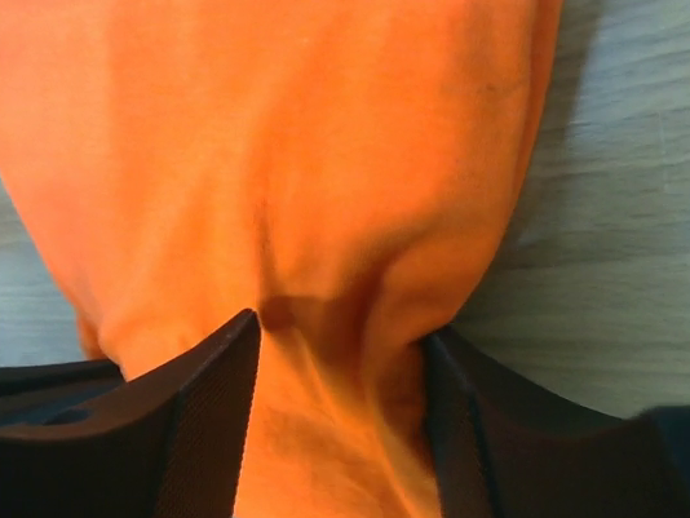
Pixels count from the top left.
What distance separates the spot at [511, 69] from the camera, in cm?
Approximately 10 cm
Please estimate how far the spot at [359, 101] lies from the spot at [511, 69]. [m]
Approximately 0.04 m
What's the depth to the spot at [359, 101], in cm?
Approximately 12 cm
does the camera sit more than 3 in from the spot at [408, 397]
Yep
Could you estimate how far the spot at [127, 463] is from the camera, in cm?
Approximately 7 cm
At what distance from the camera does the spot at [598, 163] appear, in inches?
Approximately 4 in
